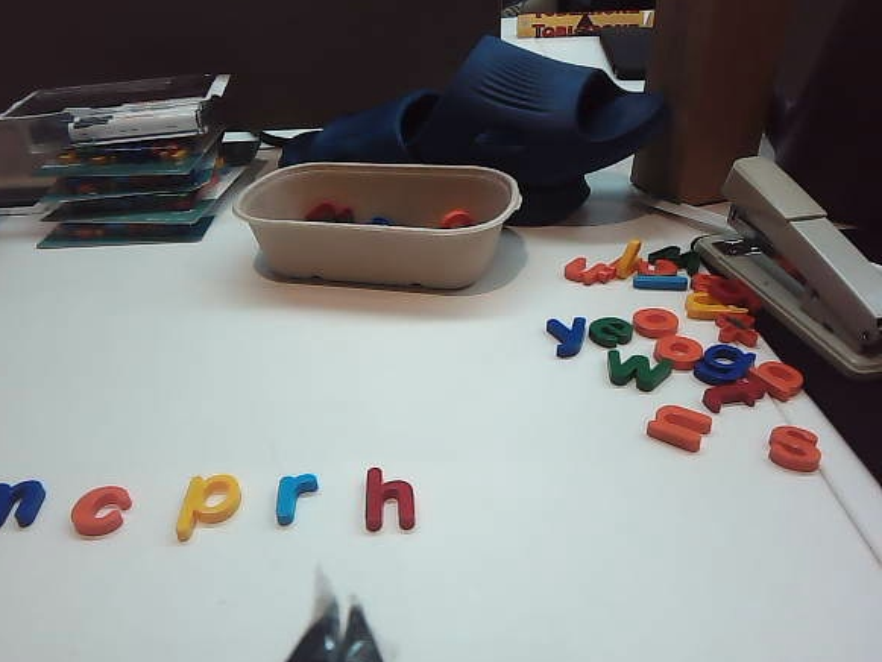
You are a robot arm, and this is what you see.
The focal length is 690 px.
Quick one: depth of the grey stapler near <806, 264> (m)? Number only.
0.373
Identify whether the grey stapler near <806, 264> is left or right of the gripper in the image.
right
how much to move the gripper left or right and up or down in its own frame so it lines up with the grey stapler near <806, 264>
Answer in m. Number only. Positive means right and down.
(0.219, 0.074)
